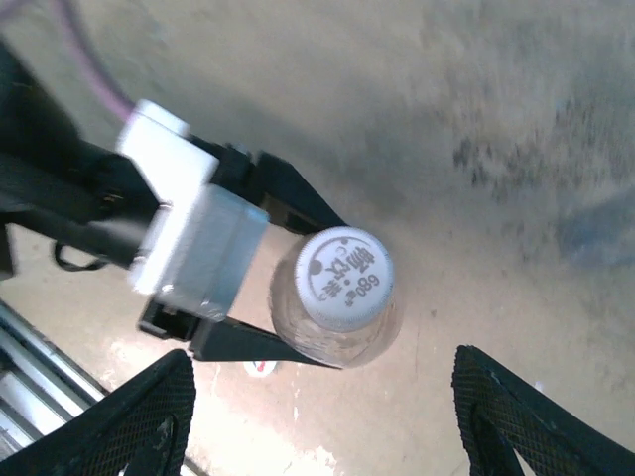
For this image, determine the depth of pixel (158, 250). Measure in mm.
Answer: 127mm
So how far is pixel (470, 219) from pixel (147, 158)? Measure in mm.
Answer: 329mm
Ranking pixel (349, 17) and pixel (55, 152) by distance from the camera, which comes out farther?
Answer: pixel (349, 17)
